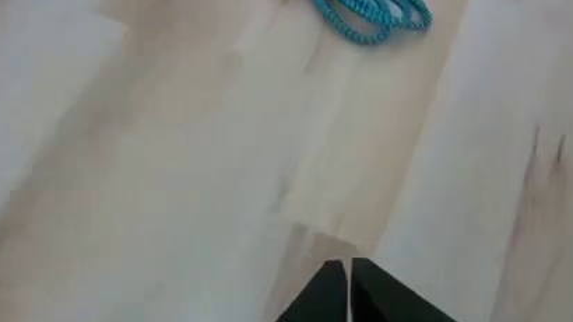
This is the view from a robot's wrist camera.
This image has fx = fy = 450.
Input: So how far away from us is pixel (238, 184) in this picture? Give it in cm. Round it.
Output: I'd say 17 cm.
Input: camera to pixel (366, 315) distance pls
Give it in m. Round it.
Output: Its depth is about 0.08 m.
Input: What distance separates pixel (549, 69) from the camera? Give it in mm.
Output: It's roughly 194 mm from the lens.
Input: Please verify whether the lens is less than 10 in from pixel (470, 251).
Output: Yep
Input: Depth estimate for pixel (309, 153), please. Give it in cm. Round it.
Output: Close to 17 cm.
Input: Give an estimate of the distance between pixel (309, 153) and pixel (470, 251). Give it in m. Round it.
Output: My estimate is 0.07 m.
